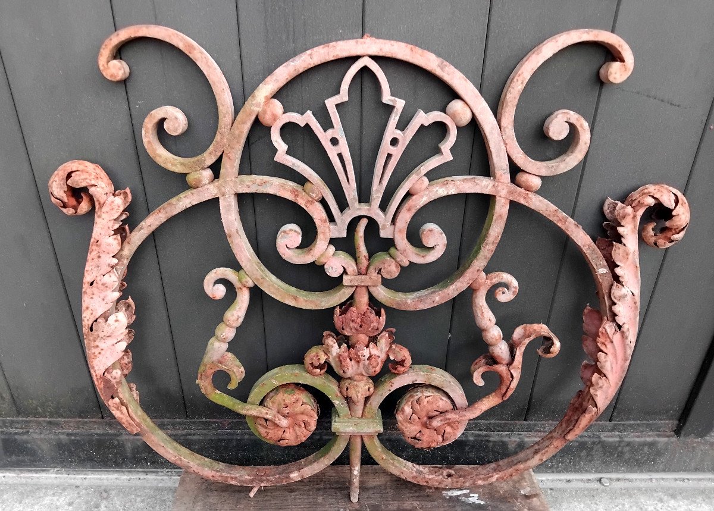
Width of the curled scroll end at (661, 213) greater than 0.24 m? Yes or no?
no

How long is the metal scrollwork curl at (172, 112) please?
about 0.232 m

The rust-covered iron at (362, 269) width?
about 0.930 m

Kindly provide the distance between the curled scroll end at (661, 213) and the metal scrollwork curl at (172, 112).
about 0.790 m

